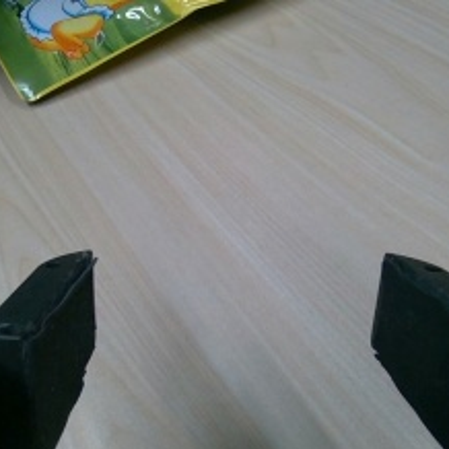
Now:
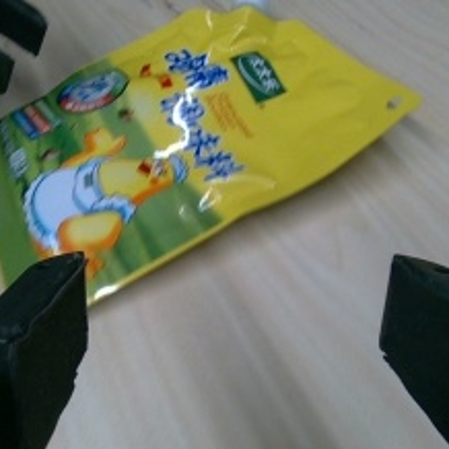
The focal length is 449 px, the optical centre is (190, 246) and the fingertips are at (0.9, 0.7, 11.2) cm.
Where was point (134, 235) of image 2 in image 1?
[114, 28]
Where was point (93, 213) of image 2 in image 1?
[79, 16]
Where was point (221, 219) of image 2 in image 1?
[177, 15]
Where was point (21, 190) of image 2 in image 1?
[17, 11]
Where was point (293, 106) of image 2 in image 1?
out of view
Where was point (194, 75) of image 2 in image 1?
out of view
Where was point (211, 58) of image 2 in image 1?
out of view
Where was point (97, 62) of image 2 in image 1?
out of view
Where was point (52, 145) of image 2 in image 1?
out of view
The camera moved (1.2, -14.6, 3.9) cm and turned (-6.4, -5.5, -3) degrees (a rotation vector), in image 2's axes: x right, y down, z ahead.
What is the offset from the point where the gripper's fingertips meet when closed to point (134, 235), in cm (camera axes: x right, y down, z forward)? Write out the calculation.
In image 1: (114, 28)
Lens distortion: small
Without the rotation = (114, 28) rotated by (6.4, 5.5, 3) degrees = (168, -38)
Shift in y = -38 - 235 = -273 px
Pixels from centre = -38 - 246 = -284 px
Depth = (focal length × move down - pixels from centre × move ahead) / shift = (449 × (-14.6) - (-284) × 3.9) / (-273) = (-6555.4 - (-1107.6)) / (-273) = -5447.8 / (-273) = 20.0 cm
Right of the camera = (x - centre x) × depth / focal length = (134 - 190) × 20.0 / 449 = -2.5 cm
Down from the camera = (y - centre y) × depth / focal length = (235 - 246) × 20.0 / 449 = -0.5 cm
From the fingertips = (right, down, depth) - fingertips = (-2.5, -0.5, 20.0) - (0.9, 0.7, 11.2) = (-3.4, -1.2, 8.8) cm
Between the fingers? no
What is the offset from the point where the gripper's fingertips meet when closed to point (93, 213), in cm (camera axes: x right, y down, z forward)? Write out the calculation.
In image 1: (79, 16)
Lens distortion: small
Without the rotation = (79, 16) rotated by (6.4, 5.5, 3) degrees = (132, -51)
Shift in y = -51 - 213 = -264 px
Pixels from centre = -51 - 246 = -297 px
Depth = (focal length × move down - pixels from centre × move ahead) / shift = (449 × (-14.6) - (-297) × 3.9) / (-264) = (-6555.4 - (-1158.3)) / (-264) = -5397.1 / (-264) = 20.4 cm
Right of the camera = (x - centre x) × depth / focal length = (93 - 190) × 20.4 / 449 = -4.4 cm
Down from the camera = (y - centre y) × depth / focal length = (213 - 246) × 20.4 / 449 = -1.5 cm
From the fingertips = (right, down, depth) - fingertips = (-4.4, -1.5, 20.4) - (0.9, 0.7, 11.2) = (-5.3, -2.2, 9.2) cm
Between the fingers? no
